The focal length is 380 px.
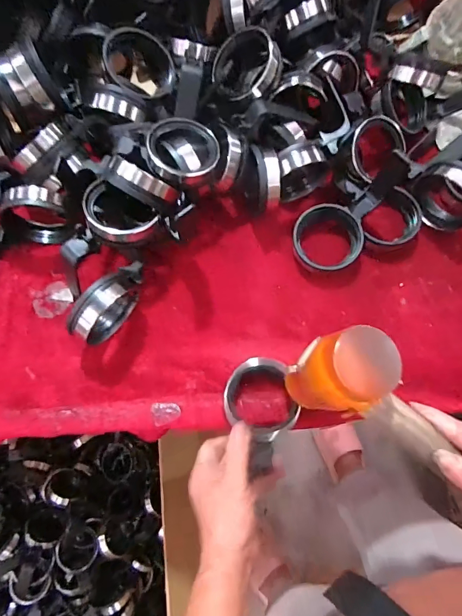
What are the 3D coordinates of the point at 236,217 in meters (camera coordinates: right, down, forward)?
(0.006, -0.103, 0.433)

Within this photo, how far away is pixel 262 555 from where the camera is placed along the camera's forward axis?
943 mm

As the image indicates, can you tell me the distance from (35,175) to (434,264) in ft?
1.438

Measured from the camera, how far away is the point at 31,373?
1.239 ft

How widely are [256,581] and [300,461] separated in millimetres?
295

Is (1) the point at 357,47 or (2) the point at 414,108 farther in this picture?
(2) the point at 414,108

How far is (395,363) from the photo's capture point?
0.861 feet

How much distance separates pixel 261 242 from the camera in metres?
0.419

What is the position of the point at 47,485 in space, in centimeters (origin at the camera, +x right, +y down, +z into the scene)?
(-35.6, 34.4, 73.5)

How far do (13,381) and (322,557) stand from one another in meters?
0.918

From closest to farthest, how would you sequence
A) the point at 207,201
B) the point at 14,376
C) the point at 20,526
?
1. the point at 14,376
2. the point at 207,201
3. the point at 20,526

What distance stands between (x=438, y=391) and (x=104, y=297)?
1.082ft

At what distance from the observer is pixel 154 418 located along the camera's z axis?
1.210ft

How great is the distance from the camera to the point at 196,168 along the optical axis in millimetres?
376

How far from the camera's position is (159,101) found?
399 mm

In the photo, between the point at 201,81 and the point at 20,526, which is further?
the point at 20,526

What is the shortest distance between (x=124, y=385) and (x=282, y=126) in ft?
1.000

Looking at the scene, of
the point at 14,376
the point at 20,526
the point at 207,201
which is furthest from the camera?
the point at 20,526

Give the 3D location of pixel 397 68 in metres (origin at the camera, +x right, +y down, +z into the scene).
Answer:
(0.182, -0.261, 0.415)

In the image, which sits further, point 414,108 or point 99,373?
point 414,108

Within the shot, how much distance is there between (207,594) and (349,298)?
0.952 feet

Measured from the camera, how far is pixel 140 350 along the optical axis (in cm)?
38.8

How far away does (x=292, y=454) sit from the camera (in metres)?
1.005
